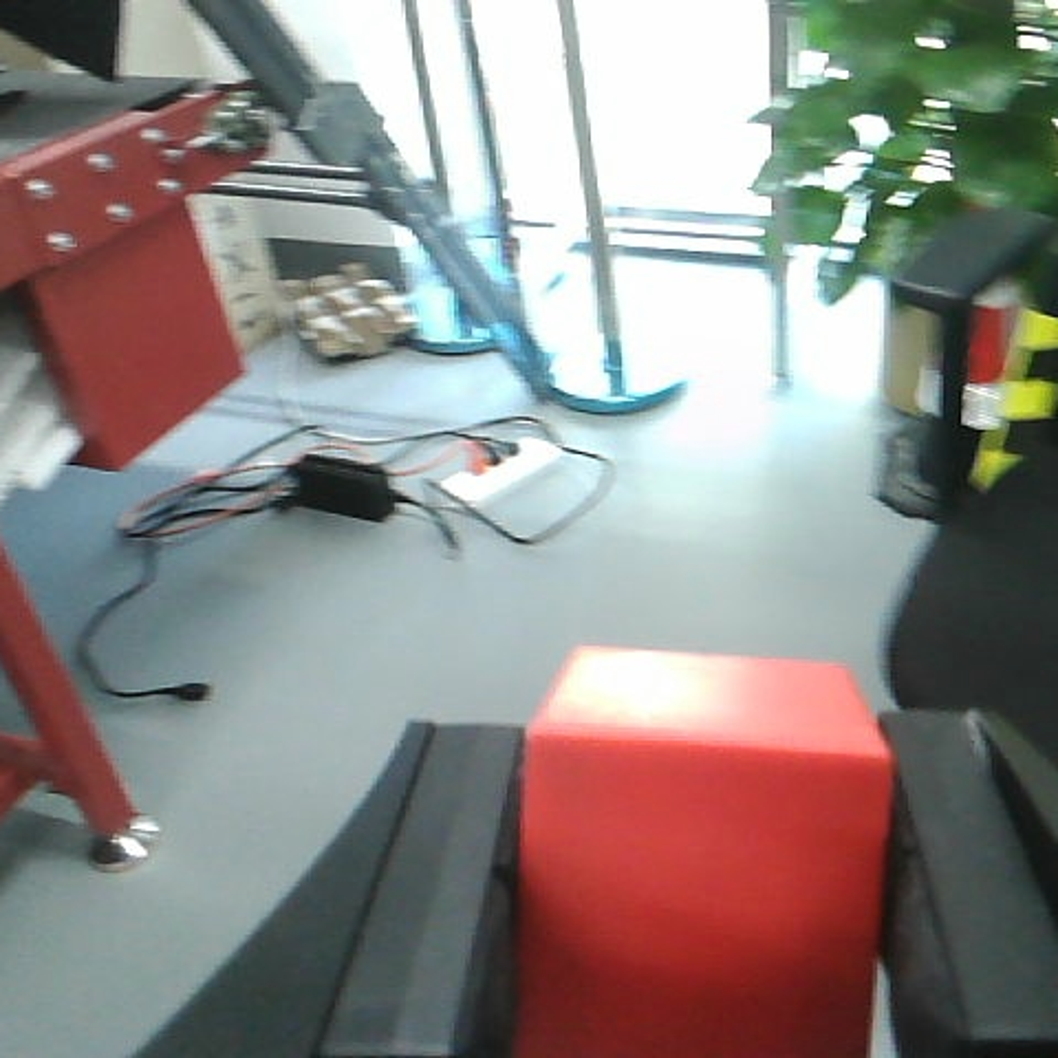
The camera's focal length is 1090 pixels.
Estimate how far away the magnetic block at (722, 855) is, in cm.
9.3
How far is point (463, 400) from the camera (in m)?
2.426
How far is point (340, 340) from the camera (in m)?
2.652
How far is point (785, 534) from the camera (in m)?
1.883
